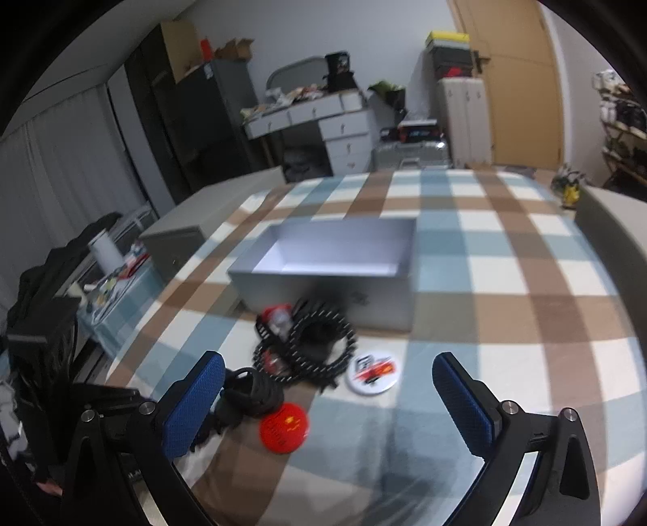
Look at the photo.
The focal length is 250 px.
**Estimate depth: the spot at [206, 317].**
I'd estimate 11.7 inches.

**How far does the camera sit from the spot at [478, 134]?**
Close to 46.4 inches.

**The spot at [181, 136] or the spot at [452, 405], farther from camera?**
The farther one is the spot at [181, 136].

**Distance between the spot at [452, 405] and the spot at [135, 369] please**
Estimated: 14.3 inches.

**Please report the distance between the lens and the spot at [135, 369].**
Close to 9.8 inches.

**Give me the range from the camera to the spot at [286, 144].**
Roughly 81.6 inches from the viewpoint.

**Is the spot at [414, 478] less than 2 inches away from where the picture was taken? Reply YES or NO.**
NO.

